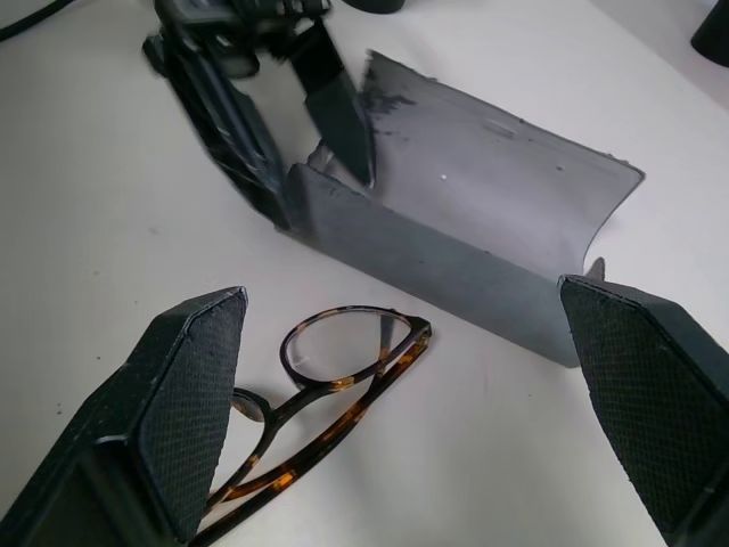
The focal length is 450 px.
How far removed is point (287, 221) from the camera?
0.191m

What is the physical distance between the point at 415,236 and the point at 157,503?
0.458 ft

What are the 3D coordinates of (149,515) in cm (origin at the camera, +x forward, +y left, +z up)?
(6.1, 2.9, -3.3)

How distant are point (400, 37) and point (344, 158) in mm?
186

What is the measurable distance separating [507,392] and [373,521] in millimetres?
77

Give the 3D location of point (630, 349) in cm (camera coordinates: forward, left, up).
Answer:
(7.6, -4.6, -1.3)

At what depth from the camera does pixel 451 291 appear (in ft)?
0.646

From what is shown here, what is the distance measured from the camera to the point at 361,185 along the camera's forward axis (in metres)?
0.229

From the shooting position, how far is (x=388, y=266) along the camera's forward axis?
0.664ft

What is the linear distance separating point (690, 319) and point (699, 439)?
0.065ft

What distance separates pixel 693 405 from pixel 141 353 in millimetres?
80

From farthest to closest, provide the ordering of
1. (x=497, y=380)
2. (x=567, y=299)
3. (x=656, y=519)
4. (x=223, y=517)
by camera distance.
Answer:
(x=497, y=380) > (x=223, y=517) > (x=567, y=299) > (x=656, y=519)

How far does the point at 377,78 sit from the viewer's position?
0.251m

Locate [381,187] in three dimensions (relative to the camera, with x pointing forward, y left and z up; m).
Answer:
(0.239, -0.012, 0.045)

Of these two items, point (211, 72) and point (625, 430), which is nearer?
point (625, 430)

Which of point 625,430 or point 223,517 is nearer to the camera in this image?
point 625,430

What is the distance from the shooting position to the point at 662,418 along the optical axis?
0.222 ft

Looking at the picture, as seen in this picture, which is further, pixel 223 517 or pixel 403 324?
pixel 403 324

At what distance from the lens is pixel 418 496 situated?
16.1cm

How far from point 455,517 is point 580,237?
0.164 meters

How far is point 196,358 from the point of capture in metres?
0.074

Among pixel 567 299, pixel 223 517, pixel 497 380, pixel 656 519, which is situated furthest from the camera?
pixel 497 380

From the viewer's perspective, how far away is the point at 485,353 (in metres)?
0.200
